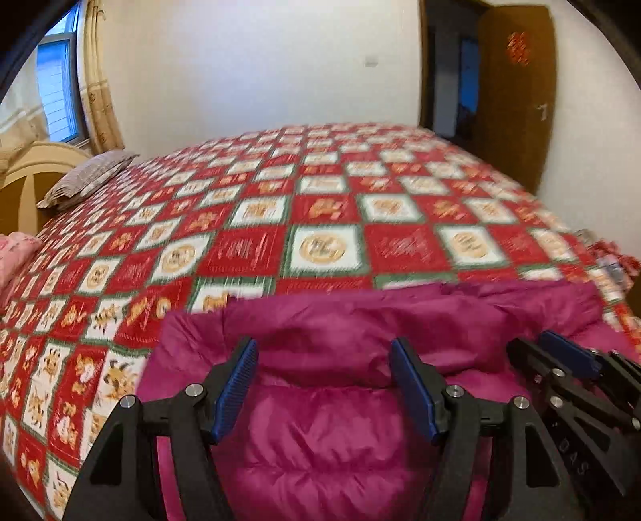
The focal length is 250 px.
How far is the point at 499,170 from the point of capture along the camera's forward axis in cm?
178.6

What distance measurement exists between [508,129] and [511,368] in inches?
98.73

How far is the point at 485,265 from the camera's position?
247mm

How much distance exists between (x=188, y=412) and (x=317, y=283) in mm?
184

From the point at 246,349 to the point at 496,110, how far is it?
273.1 cm

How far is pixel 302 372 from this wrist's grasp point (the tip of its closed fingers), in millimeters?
22

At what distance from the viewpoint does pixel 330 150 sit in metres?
0.605

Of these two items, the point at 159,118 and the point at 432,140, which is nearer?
the point at 432,140

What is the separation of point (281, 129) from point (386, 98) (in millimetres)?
1260

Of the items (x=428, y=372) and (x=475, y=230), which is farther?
(x=475, y=230)

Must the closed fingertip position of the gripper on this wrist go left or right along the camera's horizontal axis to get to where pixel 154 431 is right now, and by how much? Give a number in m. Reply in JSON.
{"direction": "left", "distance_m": 0.061}

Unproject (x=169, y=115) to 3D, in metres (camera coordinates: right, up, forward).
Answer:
(-1.252, 1.308, 1.404)

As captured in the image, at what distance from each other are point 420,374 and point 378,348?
0.043 meters

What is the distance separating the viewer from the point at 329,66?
139.0 cm

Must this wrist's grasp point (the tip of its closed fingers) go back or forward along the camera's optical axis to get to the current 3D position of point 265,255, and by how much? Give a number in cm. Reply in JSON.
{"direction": "forward", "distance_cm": 14.3}

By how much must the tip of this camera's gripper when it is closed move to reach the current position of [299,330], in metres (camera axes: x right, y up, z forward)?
(-0.013, 0.005, 0.003)

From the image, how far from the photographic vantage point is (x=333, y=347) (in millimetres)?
130

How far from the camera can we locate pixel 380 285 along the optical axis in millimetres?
234

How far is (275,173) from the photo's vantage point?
0.481 meters

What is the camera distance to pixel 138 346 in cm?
18.7

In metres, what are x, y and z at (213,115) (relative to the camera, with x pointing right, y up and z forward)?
(-0.865, 1.271, 1.510)

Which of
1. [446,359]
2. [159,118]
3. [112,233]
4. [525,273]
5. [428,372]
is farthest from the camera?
[159,118]

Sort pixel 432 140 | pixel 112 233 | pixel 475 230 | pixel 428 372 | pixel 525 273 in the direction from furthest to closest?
pixel 432 140 → pixel 112 233 → pixel 475 230 → pixel 525 273 → pixel 428 372

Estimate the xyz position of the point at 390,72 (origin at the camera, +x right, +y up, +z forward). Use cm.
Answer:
(54.8, 164.9, 143.9)

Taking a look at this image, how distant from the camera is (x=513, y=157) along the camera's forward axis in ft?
5.060

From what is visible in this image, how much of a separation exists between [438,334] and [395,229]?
0.662 ft

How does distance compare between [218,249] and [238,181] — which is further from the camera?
[238,181]
